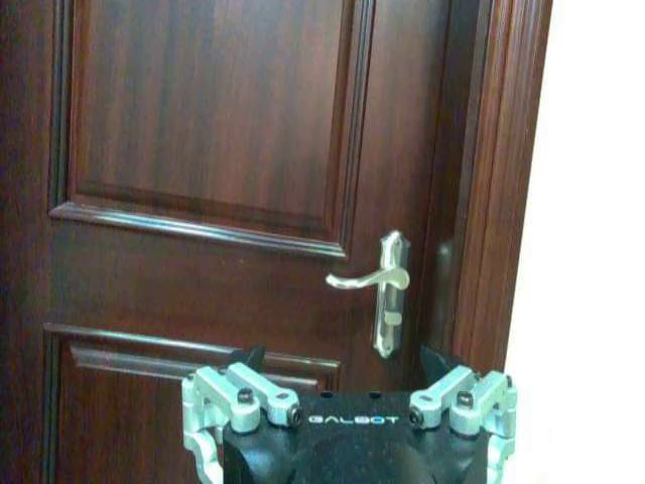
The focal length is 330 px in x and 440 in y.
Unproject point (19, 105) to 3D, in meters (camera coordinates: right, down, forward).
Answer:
(-0.431, -0.145, 0.454)

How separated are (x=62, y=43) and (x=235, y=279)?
34.2 centimetres

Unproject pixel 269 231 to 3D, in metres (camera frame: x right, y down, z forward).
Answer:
(-0.087, -0.015, 0.486)

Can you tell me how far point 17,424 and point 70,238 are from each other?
22.5cm

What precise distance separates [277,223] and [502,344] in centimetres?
32.0

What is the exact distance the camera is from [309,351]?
19.62 inches

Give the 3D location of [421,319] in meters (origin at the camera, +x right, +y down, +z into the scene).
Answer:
(0.136, 0.082, 0.478)

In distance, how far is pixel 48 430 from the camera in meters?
0.488

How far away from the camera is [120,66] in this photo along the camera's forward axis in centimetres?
46.1

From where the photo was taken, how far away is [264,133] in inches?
18.78

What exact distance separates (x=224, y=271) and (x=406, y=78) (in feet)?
1.130

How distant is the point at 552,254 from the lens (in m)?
0.414

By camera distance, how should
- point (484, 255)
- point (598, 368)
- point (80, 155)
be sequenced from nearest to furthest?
point (484, 255), point (598, 368), point (80, 155)

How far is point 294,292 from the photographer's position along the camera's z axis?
0.492 metres

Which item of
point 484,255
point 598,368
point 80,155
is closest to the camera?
point 484,255

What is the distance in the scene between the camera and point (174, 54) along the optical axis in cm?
46.5

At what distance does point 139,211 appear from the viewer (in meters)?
0.475

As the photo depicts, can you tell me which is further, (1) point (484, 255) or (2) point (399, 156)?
(2) point (399, 156)

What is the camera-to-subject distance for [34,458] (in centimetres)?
48.9

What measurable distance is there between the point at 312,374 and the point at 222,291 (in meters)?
0.166

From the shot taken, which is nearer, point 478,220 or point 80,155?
point 478,220

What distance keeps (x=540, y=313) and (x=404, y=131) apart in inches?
10.17

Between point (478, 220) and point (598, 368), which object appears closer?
point (478, 220)
